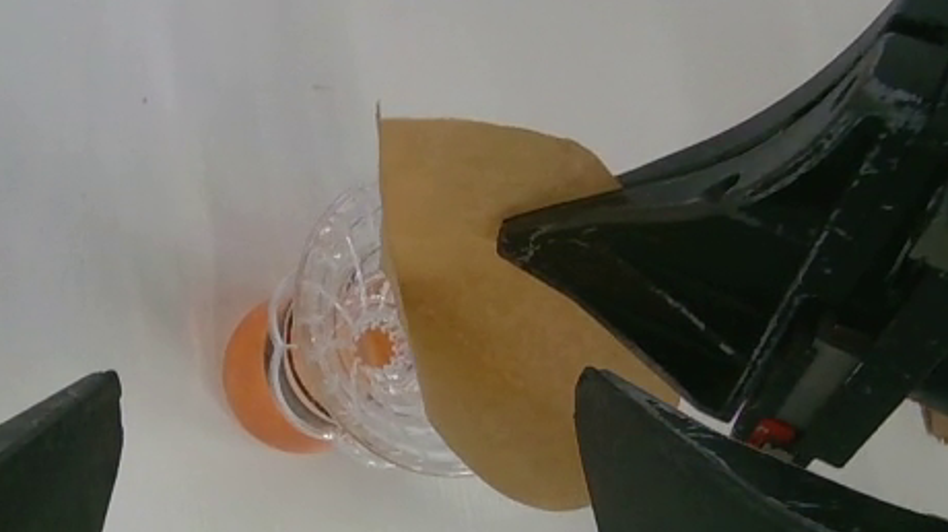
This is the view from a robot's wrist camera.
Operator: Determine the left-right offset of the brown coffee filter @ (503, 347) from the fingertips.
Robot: 44 millimetres right.
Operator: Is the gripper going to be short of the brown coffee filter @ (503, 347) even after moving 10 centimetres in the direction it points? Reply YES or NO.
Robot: NO.
